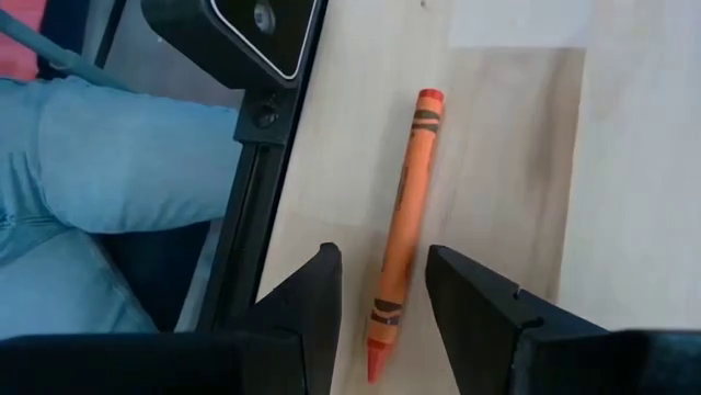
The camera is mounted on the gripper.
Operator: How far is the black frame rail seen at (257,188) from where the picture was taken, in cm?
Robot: Roughly 13.4 cm from the viewpoint.
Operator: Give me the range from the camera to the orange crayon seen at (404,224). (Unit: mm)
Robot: It's roughly 109 mm from the lens.
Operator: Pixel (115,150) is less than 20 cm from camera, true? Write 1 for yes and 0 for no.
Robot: 0
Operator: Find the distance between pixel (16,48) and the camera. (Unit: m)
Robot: 0.619 m or so.
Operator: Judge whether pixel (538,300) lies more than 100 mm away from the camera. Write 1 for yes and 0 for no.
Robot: 0
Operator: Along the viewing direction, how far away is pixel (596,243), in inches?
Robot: 3.8 in.
